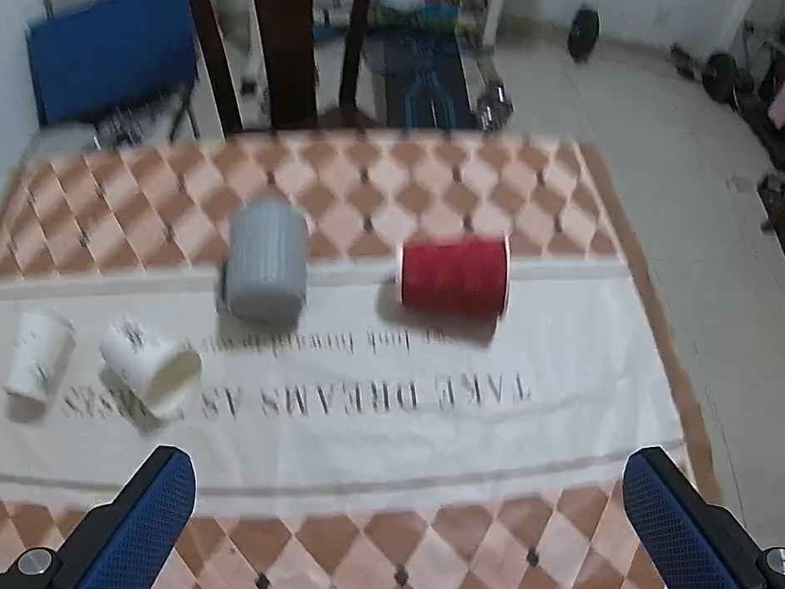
Query: Would it be false to say the grey mug located at column 268, row 262 is to the right of the red cup located at column 455, row 276 from the camera's view?
Result: yes
Query: In standard image pixel coordinates, would the check x(the red cup located at column 455, row 276) < x(the grey mug located at column 268, row 262) pass?
Result: no
